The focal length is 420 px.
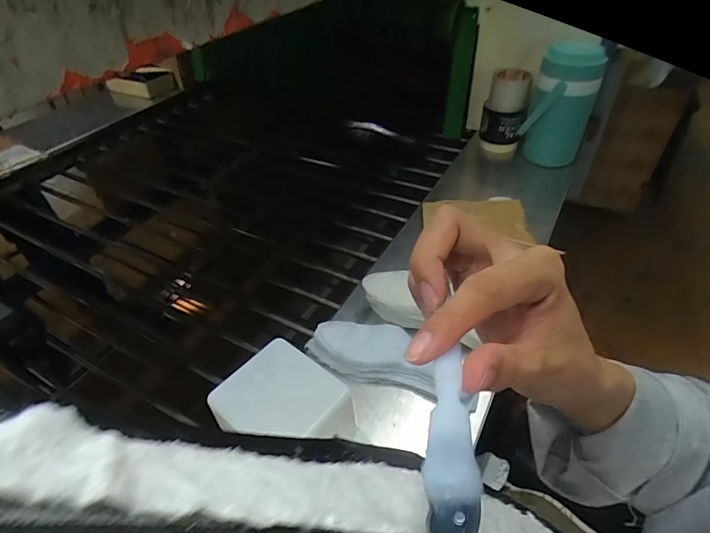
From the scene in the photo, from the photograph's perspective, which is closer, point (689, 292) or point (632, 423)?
point (632, 423)

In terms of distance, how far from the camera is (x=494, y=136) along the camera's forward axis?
938 mm

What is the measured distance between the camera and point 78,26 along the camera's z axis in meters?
0.265

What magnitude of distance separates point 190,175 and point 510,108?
84.9 cm

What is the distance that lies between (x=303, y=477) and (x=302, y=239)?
1.105 meters

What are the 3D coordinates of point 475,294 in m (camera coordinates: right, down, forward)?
(0.051, 0.012, 0.176)

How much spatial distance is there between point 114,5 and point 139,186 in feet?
3.239

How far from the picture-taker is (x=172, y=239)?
1113 millimetres

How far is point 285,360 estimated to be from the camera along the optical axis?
0.426 m

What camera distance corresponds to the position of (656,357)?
4.975ft

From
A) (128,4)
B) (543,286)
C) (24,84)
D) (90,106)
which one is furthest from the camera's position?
(90,106)

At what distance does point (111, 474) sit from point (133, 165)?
1.287 metres

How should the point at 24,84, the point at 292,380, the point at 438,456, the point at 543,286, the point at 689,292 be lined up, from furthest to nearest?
the point at 689,292, the point at 292,380, the point at 24,84, the point at 543,286, the point at 438,456

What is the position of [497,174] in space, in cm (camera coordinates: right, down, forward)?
(32.0, -20.7, 93.3)

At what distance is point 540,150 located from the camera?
0.907 metres

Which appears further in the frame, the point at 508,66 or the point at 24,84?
the point at 508,66

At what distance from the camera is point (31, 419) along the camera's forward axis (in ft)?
0.305

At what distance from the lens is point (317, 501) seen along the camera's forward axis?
11.1cm

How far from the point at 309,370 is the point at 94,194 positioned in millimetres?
1007

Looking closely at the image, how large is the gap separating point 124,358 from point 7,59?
92.7 centimetres

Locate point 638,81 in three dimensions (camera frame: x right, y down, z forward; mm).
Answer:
(1149, -749, 1662)

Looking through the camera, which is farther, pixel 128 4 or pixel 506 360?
pixel 128 4

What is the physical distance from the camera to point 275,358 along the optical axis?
16.78 inches
